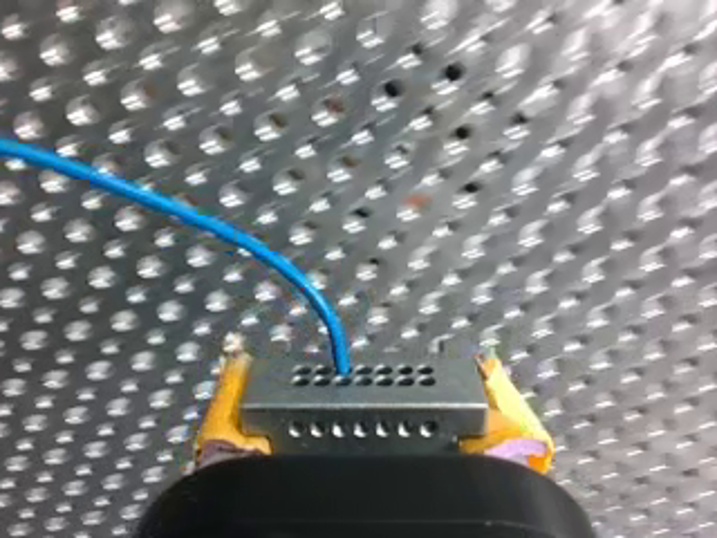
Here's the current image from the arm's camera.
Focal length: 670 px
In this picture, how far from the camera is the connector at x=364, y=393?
roughly 11.2 centimeters
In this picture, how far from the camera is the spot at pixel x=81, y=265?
roughly 25.6 centimeters
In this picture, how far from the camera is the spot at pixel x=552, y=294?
roughly 25.4 centimeters
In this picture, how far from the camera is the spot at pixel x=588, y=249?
roughly 24.4 centimeters
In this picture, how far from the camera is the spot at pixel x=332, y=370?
roughly 11.8 centimeters
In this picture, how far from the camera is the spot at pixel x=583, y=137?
roughly 22.5 centimeters
